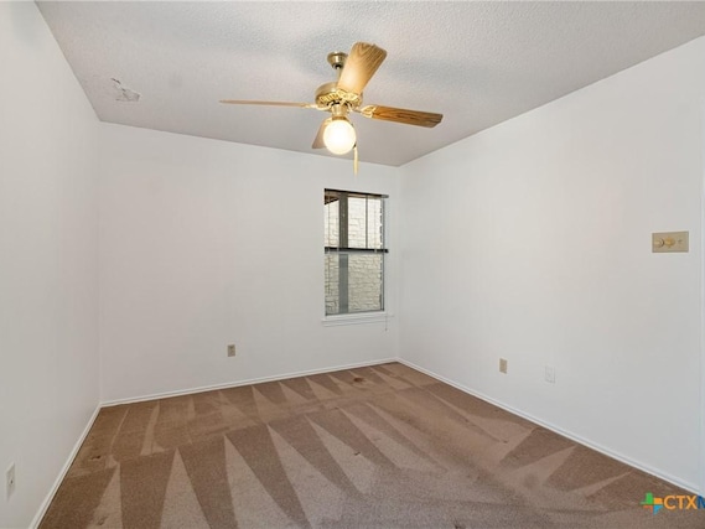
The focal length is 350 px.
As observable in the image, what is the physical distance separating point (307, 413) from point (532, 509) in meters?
1.67

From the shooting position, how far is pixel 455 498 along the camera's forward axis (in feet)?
6.00

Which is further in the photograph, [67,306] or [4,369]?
[67,306]

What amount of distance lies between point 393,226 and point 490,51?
252cm

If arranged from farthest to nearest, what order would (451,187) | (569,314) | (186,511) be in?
1. (451,187)
2. (569,314)
3. (186,511)

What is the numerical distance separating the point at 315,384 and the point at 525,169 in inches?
108

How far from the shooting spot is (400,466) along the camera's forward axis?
2.11m

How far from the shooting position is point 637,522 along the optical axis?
1671 millimetres

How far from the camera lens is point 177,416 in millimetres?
2774

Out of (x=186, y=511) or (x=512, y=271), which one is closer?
(x=186, y=511)

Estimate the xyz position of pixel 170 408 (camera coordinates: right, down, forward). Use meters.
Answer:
(-1.55, 1.22, 2.94)

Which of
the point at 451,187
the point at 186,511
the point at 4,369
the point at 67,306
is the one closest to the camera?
the point at 4,369

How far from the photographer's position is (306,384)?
11.5 ft

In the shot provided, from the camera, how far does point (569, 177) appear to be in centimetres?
246

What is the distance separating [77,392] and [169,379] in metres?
0.95

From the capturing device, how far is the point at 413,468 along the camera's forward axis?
6.84 feet

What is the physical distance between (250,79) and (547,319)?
2.69 metres

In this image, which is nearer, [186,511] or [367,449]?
[186,511]

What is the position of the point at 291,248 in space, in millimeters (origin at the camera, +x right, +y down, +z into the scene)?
(-654, -175, 3731)

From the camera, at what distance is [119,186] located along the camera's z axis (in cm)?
299

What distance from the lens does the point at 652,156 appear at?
6.67 ft

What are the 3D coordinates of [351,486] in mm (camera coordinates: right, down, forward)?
(-7, 1229, 1921)

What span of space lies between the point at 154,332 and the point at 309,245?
170 cm
